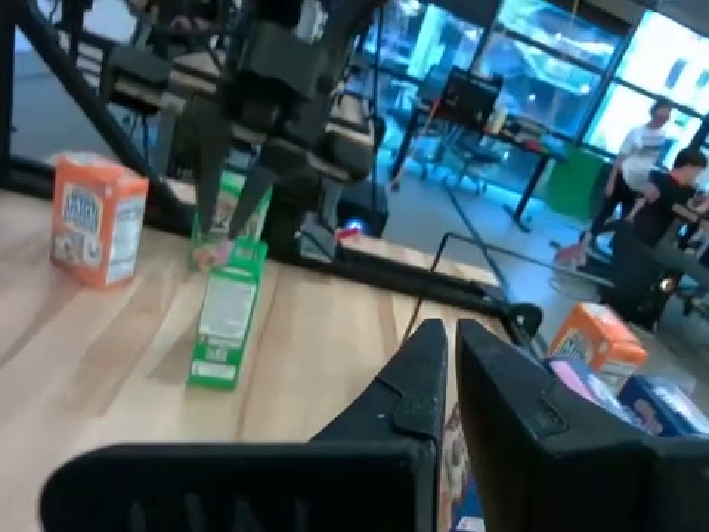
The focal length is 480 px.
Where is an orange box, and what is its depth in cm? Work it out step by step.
Pixel: (99, 194)
Edge pixels: (92, 285), (103, 159)
Size in pixels = sqrt((103 - 92)^2 + (285 - 159)^2) = 126 px
Physical size: about 13.1 cm
Distance = focal length * physical size / size in pixels = 480 * 13.1 / 126 = 49.9 cm
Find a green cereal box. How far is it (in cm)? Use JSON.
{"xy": [198, 246], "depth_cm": 58.0}
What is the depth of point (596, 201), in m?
4.536
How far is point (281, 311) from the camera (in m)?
0.583
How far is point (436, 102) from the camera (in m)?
3.898
